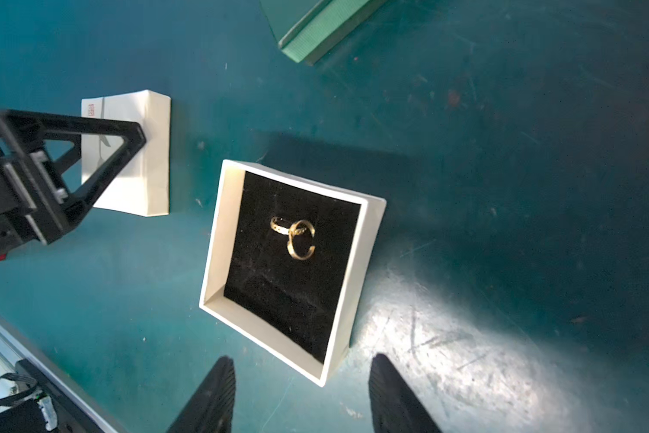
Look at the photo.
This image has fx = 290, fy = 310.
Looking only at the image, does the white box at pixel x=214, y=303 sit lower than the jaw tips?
no
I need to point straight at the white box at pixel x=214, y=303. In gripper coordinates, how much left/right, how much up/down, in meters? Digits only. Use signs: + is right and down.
-0.056, 0.039
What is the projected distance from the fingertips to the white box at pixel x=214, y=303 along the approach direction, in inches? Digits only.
3.0
